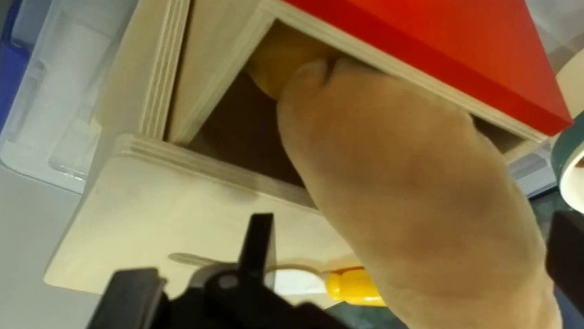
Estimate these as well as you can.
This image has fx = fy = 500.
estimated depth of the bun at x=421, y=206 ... 145 millimeters
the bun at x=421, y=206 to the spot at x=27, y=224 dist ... 1150 millimeters
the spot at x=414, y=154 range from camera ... 145 millimeters
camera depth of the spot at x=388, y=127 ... 145 millimeters
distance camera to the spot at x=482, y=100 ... 152 millimeters
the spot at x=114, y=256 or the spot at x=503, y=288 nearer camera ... the spot at x=503, y=288
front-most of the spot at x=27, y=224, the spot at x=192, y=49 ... the spot at x=192, y=49
